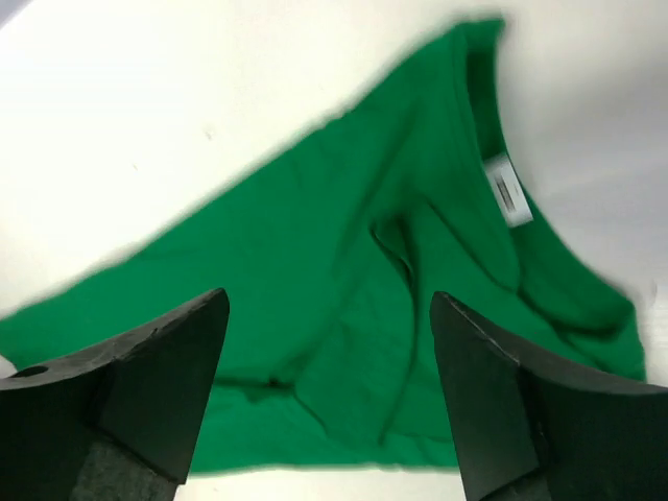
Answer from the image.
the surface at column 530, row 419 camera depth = 7 centimetres
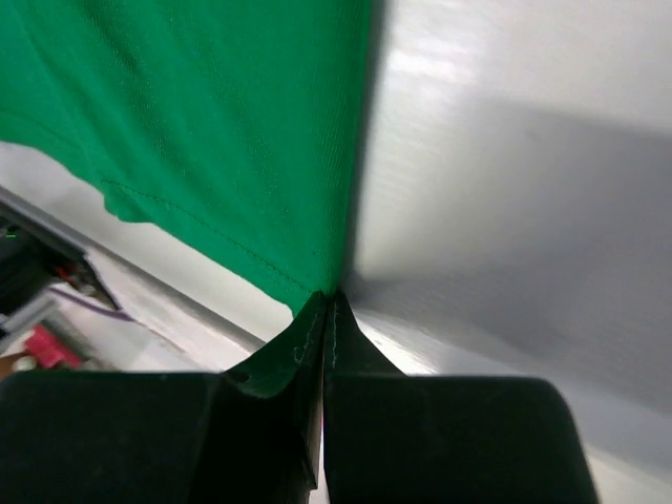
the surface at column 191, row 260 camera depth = 21 centimetres
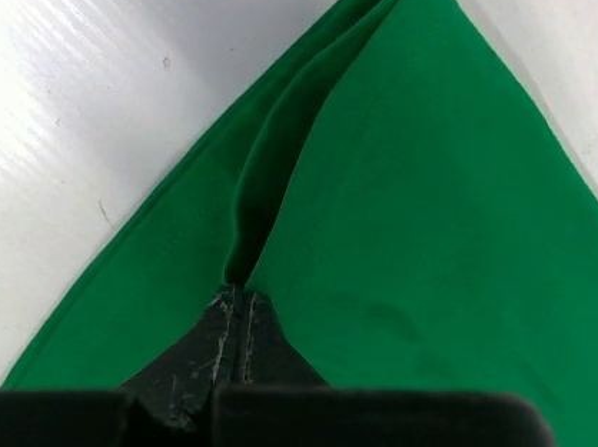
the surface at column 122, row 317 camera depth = 21 centimetres
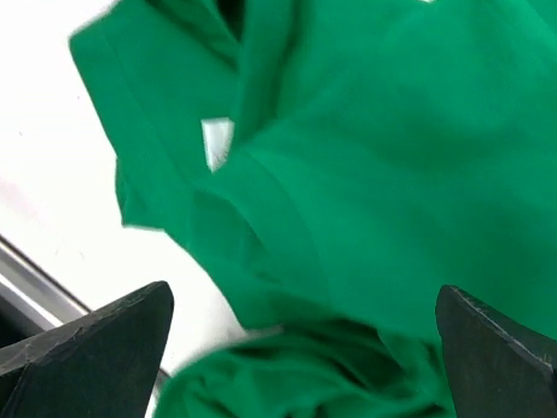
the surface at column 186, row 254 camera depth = 24 centimetres
